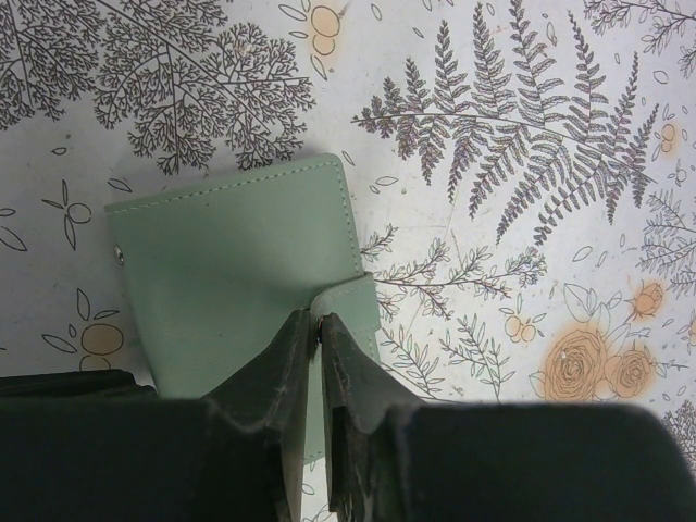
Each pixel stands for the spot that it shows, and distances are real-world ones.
**Straight-line distance, the spot at pixel (574, 198) to the spot at pixel (278, 36)? A rough figure will do.**
Approx. 15 cm.

**Which is farther from the spot the photo was taken from, the spot at pixel (278, 36) or the spot at pixel (575, 74)?**
The spot at pixel (575, 74).

**How much further from the camera does the spot at pixel (574, 198) appear to be than the spot at pixel (472, 479)? A rough figure will do.**
Approx. 19 cm.

**Estimate depth: the spot at pixel (240, 256). A rough figure will do.**
Approx. 14 cm.

